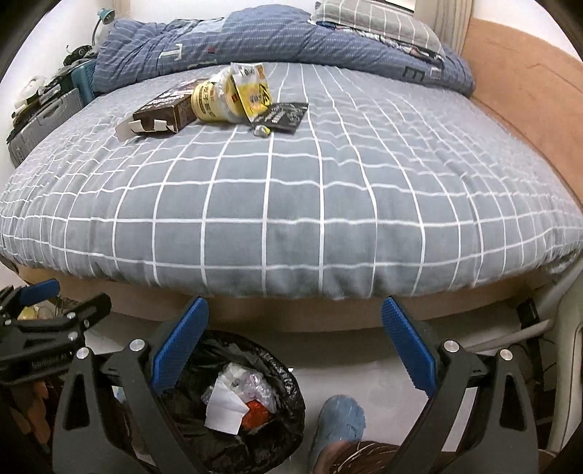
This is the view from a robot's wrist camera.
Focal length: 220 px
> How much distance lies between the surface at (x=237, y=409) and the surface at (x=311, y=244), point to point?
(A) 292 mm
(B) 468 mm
(B)
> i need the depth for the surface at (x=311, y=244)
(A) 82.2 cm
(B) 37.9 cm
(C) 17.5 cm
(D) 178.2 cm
(C)
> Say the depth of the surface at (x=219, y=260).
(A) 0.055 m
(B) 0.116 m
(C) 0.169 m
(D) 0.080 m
(C)
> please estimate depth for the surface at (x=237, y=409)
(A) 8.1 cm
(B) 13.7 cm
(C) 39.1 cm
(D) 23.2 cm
(C)
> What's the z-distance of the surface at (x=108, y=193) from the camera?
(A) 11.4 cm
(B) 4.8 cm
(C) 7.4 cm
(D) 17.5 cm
(D)
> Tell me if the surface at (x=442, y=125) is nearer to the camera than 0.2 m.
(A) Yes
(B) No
(B)
